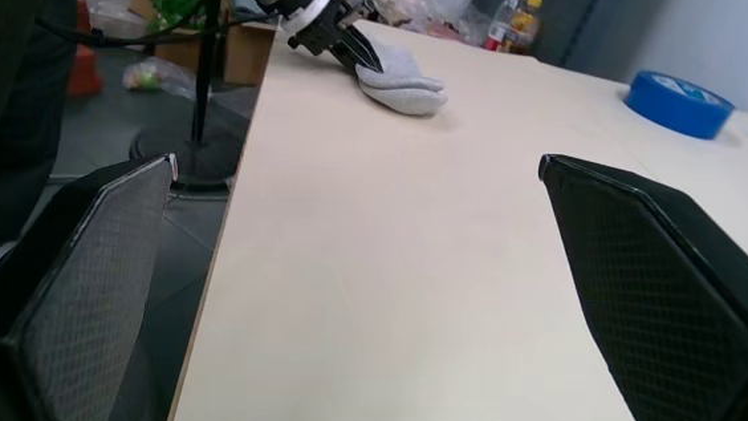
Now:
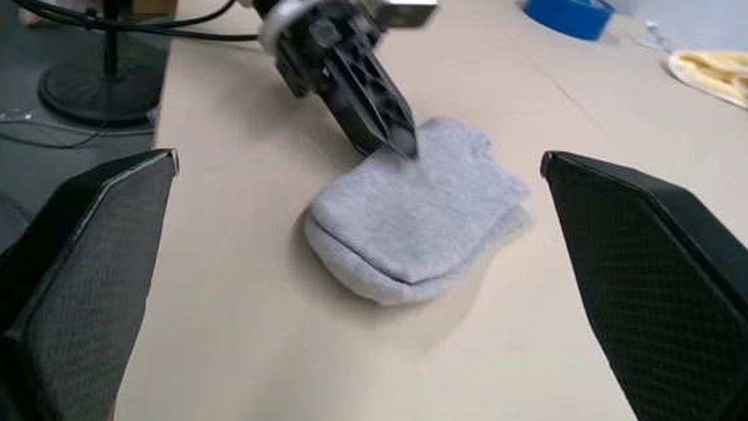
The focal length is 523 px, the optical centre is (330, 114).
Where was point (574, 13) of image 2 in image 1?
[685, 108]
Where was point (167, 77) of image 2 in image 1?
[248, 153]
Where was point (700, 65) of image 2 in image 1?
out of view
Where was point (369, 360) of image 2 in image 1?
out of view
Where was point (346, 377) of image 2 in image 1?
out of view
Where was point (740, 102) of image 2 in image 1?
out of view
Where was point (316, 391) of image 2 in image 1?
out of view
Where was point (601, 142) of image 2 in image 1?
hidden
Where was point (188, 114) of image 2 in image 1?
[265, 194]
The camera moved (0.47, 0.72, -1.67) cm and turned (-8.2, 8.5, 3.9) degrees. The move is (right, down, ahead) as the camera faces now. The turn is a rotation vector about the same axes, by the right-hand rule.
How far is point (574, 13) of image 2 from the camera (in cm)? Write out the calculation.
Match in image 1: (685, 108)
Lens distortion: small
With the camera's turn undone = (685, 108) rotated by (8.2, -8.5, -3.9) degrees = (582, 16)
Parallax in x = 582 - 574 = 8 px, too small to triangulate
Depth by eye ≈ 72.9 cm
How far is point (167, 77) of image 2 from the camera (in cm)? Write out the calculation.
Match in image 1: (248, 153)
Lens distortion: small
With the camera's turn undone = (248, 153) rotated by (8.2, -8.5, -3.9) degrees = (166, 86)
Parallax in y = 86 - 77 = 9 px, too small to triangulate
Depth by eye ≈ 36.6 cm
